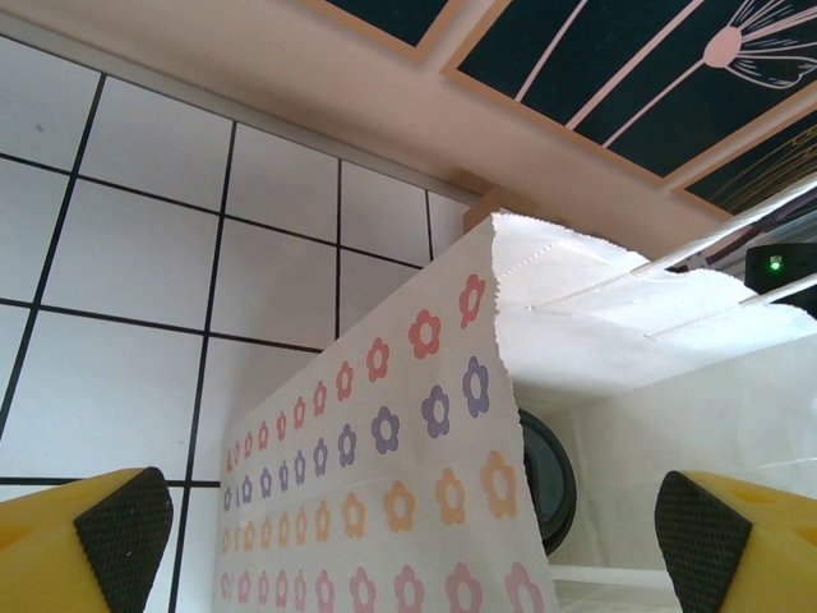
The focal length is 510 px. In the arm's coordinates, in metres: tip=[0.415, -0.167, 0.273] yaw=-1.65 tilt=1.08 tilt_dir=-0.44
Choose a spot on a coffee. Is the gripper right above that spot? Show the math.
Coffee: pixel (547, 483)
Where the gripper would land: (159, 555)
Offset right in the image ≈ 0.165 m
Offset up in the image ≈ 0.035 m
Image right, in the arm's axes = (cos(yaw), sin(yaw)) = (cos(-1.65), sin(-1.65)) = (-0.079, -0.997)
Image up, in the arm's axes = (-sin(yaw), cos(yaw)) = (0.997, -0.079)
Move = offset right * image right + offset up * image up = 0.165 * (-0.079, -0.997) + 0.035 * (0.997, -0.079) = (0.022, -0.167) m
New position = tip + move = (0.415, -0.167) + (0.022, -0.167) = (0.437, -0.334) m
Length of the move = sqrt(0.022^2 + (-0.167)^2) = 0.168 m
Lined up (within 0.02 m)? 0.168 >= 0.02, so no
